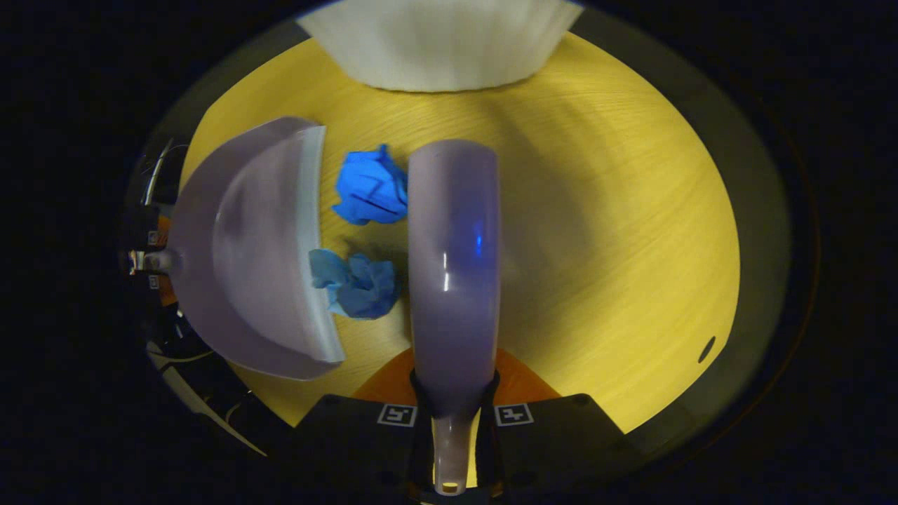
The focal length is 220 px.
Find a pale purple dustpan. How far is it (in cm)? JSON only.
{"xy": [453, 167], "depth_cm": 7.8}
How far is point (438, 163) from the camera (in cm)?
7.9
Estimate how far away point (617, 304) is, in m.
0.137
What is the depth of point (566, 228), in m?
0.135
